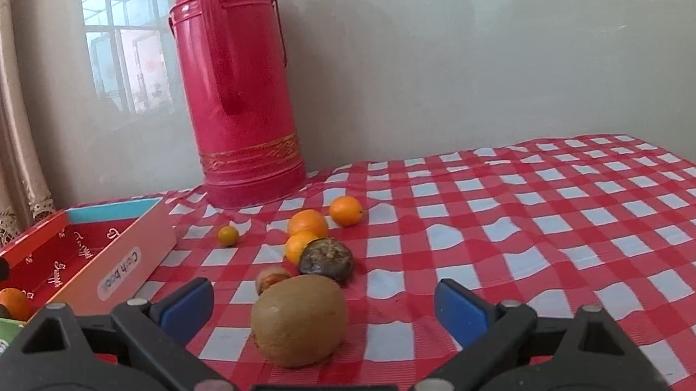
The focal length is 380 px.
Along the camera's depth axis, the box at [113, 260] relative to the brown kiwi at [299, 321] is farther.
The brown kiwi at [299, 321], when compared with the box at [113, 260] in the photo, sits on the right.
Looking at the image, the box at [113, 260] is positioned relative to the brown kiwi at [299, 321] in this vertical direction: up.
